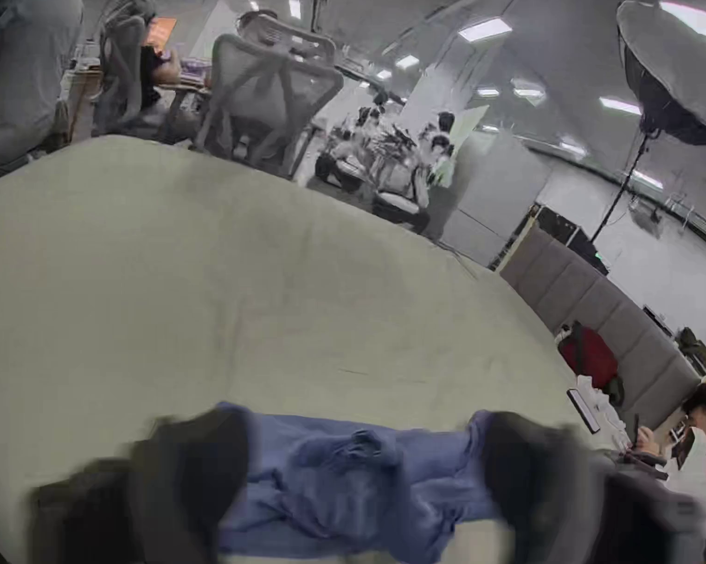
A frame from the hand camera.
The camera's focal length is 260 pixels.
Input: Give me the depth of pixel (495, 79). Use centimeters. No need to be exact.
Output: 510 cm
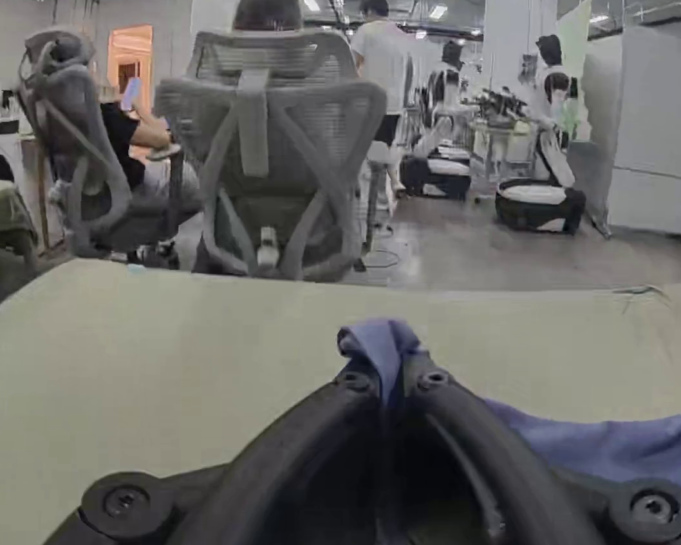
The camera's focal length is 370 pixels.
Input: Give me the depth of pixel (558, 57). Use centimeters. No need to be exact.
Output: 206 cm
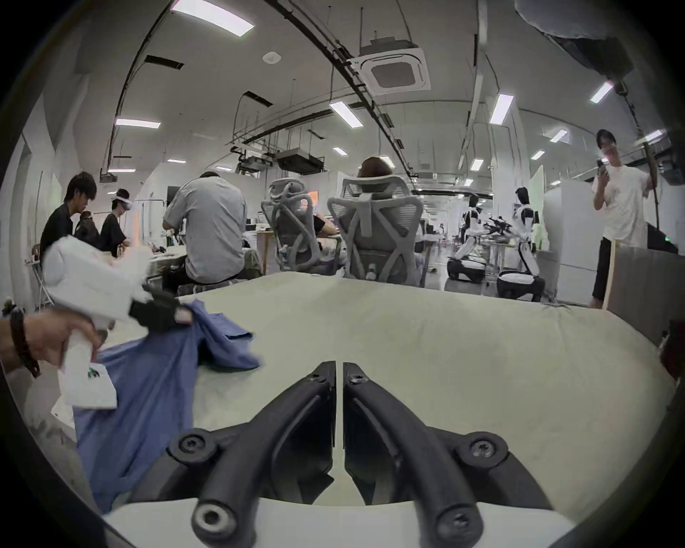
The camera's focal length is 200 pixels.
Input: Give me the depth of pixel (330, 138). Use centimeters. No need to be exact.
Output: 691 cm
